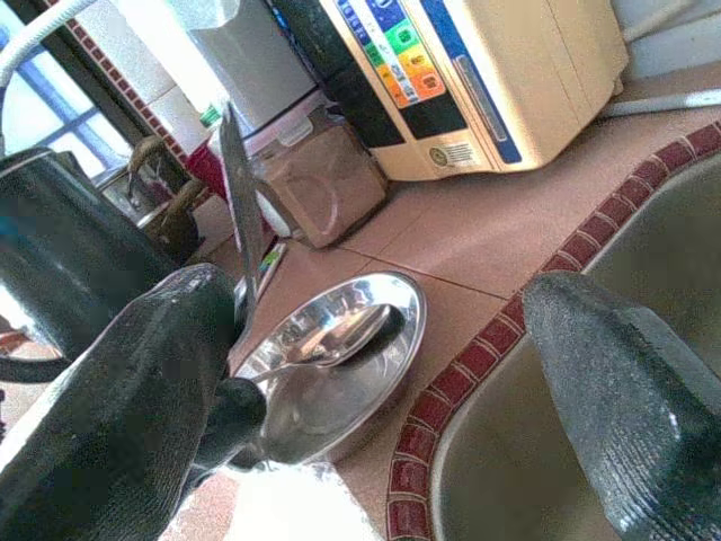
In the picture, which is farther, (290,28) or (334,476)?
(290,28)

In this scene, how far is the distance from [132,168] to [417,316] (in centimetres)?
50.3

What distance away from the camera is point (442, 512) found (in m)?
0.209

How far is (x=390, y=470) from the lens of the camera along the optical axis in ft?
0.726

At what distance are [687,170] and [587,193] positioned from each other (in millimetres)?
59

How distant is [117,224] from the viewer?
0.475m

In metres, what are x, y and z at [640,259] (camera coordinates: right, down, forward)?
(0.183, -0.002, 0.286)

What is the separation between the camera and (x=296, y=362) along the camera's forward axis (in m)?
0.322

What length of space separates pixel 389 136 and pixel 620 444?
1.310 feet

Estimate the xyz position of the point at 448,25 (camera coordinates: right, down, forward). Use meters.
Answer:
(0.061, -0.157, 0.294)

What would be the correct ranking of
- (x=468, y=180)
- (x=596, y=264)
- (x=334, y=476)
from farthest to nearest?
1. (x=468, y=180)
2. (x=596, y=264)
3. (x=334, y=476)

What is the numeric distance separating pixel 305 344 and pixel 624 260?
221 mm

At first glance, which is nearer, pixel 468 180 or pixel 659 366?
pixel 659 366

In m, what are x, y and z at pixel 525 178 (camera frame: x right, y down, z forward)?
(0.138, -0.070, 0.367)

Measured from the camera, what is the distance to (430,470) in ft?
0.730

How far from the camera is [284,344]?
0.333 meters

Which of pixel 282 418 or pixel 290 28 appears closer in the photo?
pixel 282 418

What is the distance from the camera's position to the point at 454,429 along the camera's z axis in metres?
0.239

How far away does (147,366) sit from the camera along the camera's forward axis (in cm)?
6.4

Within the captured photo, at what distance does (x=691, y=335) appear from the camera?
30.6 cm

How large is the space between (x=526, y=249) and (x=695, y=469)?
0.255 meters

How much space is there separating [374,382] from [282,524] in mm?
98

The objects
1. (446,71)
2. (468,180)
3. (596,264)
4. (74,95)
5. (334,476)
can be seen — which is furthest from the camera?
(74,95)
